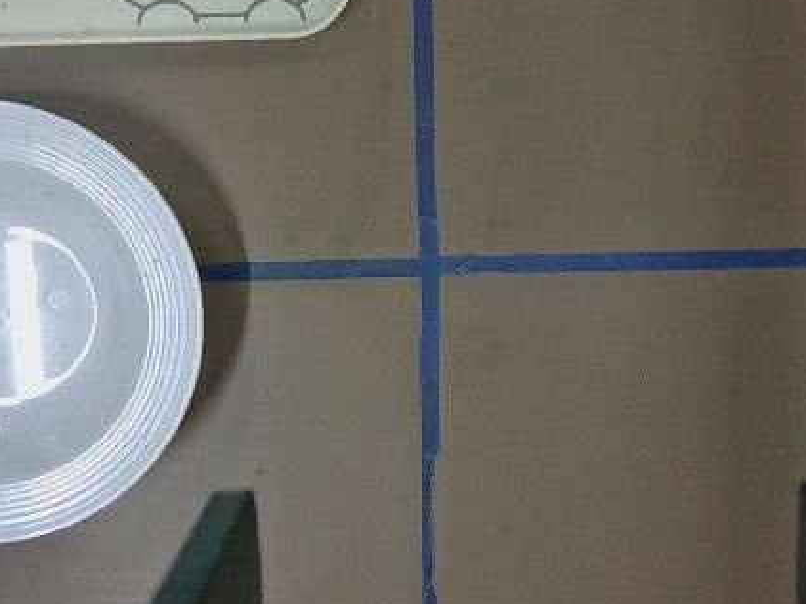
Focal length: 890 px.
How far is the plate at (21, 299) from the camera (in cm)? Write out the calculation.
True size ≈ 22.0 cm
Edges: (21, 106), (21, 538)
Apparent size = 538 − 106 = 432 px
Distance from the camera = focal length × true size / apparent size = 890 × 22.0 / 432 = 45.3 cm
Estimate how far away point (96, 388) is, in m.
0.464
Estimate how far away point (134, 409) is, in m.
0.455
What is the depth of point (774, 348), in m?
0.490
